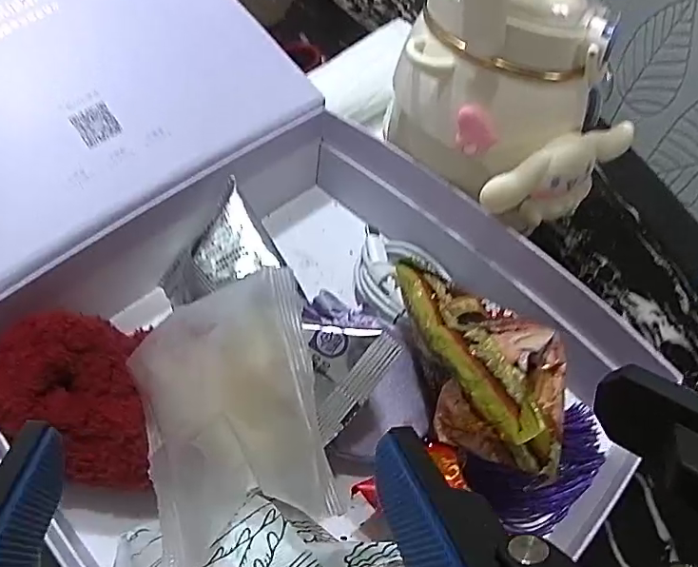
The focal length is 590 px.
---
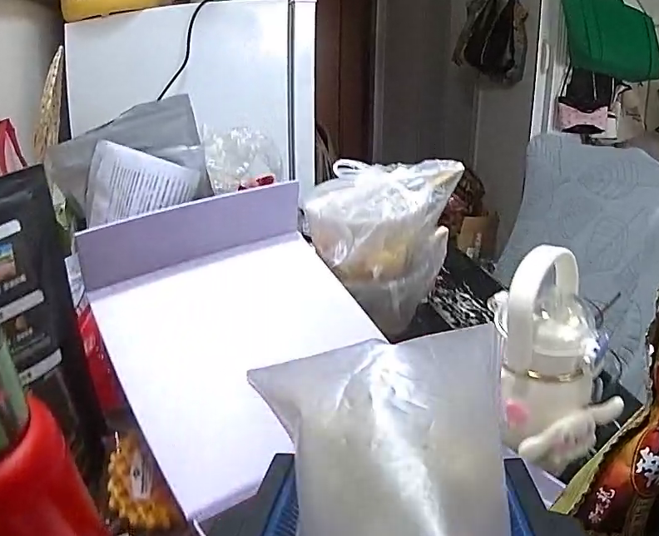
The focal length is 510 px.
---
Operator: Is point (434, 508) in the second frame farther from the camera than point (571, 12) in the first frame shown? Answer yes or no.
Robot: No.
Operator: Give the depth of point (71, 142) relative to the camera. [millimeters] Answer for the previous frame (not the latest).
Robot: Roughly 229mm.
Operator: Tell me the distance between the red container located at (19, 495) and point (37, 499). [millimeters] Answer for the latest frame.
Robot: Roughly 14mm.
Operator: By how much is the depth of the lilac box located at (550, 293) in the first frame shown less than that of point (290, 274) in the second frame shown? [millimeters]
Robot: 221mm.
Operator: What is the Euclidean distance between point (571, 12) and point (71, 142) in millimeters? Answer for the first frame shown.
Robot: Roughly 223mm.
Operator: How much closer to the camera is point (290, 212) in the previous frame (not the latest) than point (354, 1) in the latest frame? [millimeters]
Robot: 3230mm.
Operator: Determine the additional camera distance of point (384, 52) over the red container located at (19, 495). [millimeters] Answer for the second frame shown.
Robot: Roughly 3434mm.
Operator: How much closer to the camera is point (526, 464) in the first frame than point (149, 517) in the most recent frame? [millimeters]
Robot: 135mm.
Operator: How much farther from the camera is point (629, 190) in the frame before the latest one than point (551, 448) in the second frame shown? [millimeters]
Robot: 58mm.
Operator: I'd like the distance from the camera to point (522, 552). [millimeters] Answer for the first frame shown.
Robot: Roughly 80mm.
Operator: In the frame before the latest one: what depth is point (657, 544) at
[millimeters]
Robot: Roughly 232mm.
